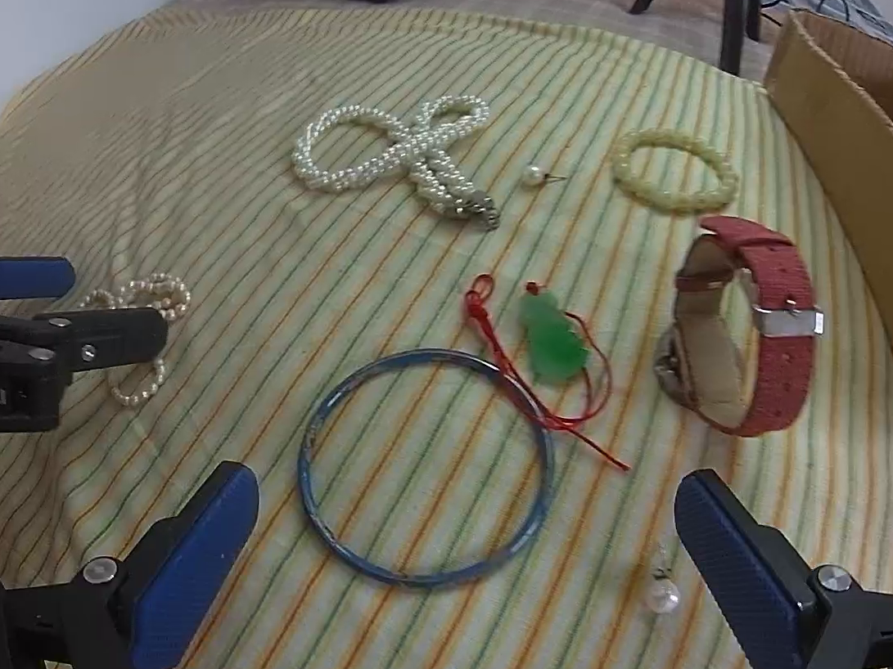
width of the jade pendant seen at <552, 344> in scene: 0.018 m
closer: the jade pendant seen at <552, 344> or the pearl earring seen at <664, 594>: the pearl earring
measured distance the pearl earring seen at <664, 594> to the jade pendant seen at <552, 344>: 0.081 m
